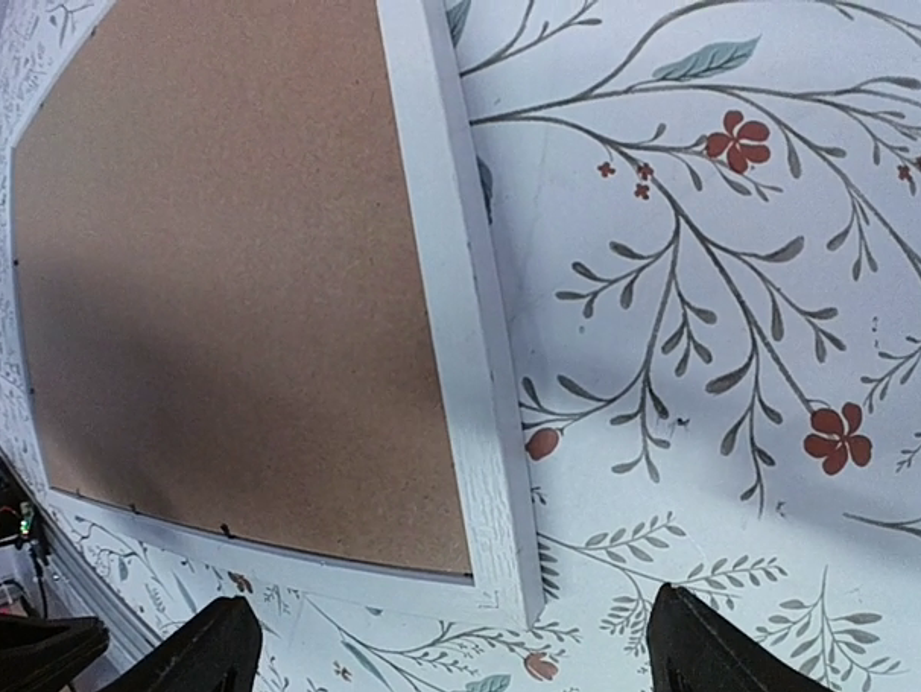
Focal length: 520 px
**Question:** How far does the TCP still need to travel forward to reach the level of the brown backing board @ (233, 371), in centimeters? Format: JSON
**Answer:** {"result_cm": 10.7}

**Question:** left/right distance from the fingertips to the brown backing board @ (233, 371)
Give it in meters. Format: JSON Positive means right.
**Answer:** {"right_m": -0.082}

